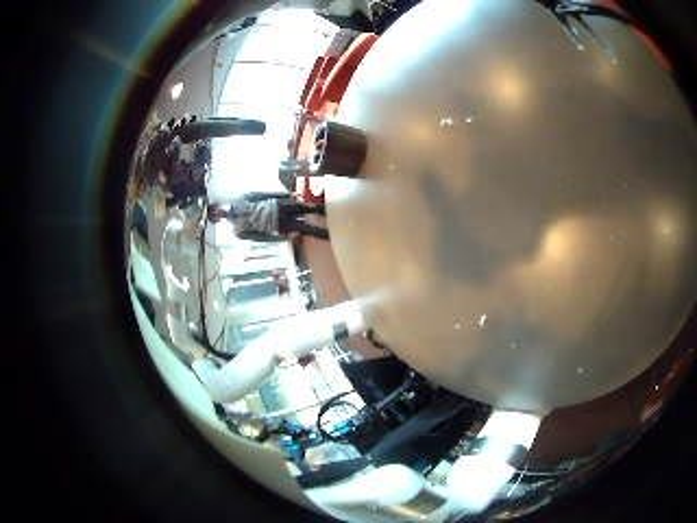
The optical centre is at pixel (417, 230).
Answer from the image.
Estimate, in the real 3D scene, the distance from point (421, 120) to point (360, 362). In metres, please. 0.616 metres.
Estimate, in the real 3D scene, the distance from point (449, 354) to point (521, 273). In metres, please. 0.167 metres.
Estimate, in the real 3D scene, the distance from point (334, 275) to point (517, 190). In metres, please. 3.015 metres.
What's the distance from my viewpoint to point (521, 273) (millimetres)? 144 millimetres.
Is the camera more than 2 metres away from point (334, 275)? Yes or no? Yes.
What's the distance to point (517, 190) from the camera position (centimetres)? 14.2 centimetres.
